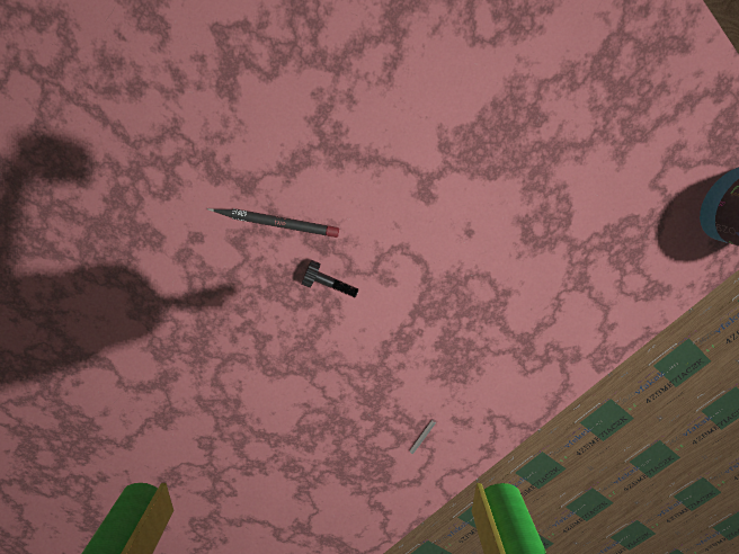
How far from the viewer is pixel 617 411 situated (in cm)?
153.3

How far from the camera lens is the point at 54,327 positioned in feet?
1.121

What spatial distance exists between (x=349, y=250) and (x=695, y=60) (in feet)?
1.015

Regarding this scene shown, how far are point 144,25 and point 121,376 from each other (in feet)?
1.033

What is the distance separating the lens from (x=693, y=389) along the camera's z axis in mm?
1510

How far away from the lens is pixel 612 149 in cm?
31.2

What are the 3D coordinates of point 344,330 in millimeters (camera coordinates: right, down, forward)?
(-26, 53, 360)

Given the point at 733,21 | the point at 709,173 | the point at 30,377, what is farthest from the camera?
the point at 733,21

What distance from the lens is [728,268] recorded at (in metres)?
0.358

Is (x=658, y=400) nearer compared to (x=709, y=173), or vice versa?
(x=709, y=173)

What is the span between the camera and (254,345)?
360mm

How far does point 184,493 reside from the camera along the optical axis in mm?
428

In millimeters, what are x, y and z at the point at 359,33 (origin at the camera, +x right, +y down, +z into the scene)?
(-8, -179, 272)

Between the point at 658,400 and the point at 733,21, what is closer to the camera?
the point at 733,21

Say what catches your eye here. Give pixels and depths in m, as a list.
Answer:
- bolt (326, 280): 0.322 m
- pen (278, 222): 0.309 m

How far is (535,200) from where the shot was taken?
32.4 cm

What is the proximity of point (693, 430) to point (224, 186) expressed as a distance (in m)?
2.128

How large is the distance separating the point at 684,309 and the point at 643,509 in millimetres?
2035
